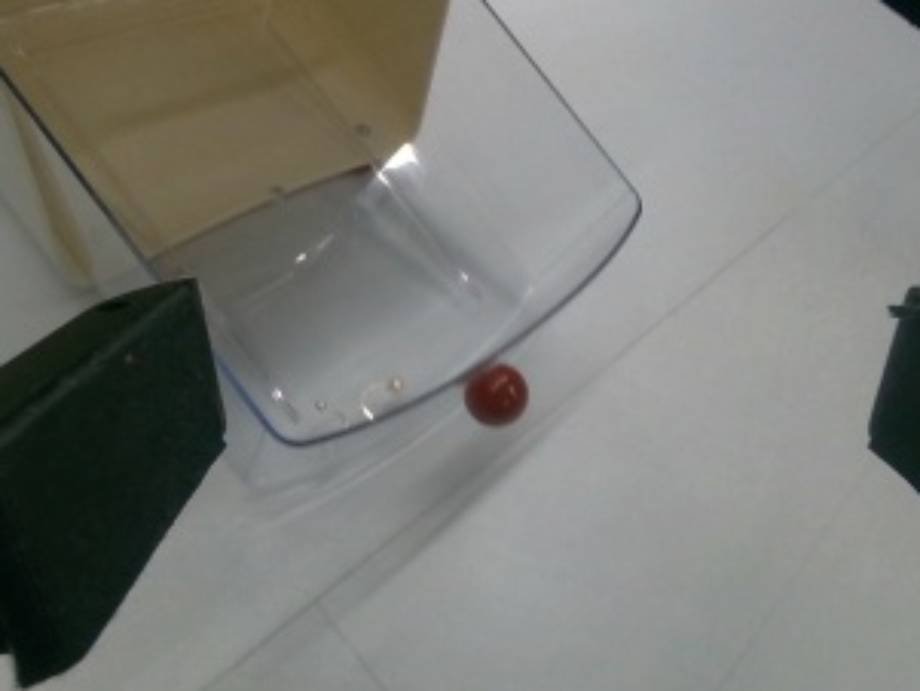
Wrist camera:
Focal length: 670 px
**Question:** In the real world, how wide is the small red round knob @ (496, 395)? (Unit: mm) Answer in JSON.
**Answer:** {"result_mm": 16}

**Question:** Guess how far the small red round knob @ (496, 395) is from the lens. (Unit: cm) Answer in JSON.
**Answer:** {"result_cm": 17.2}

